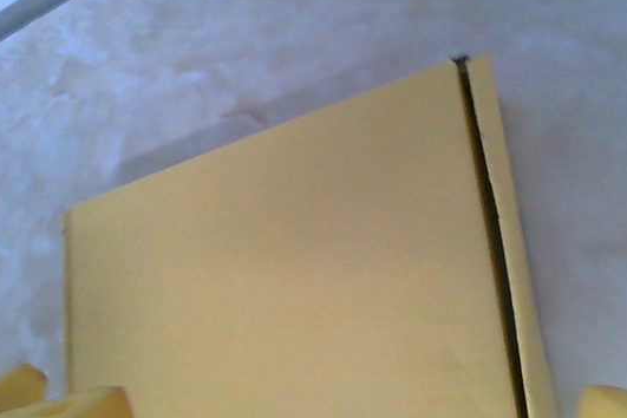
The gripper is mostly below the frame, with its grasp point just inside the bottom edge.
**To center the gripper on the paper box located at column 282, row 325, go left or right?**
Left

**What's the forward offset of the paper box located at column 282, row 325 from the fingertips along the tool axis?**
0.054 meters

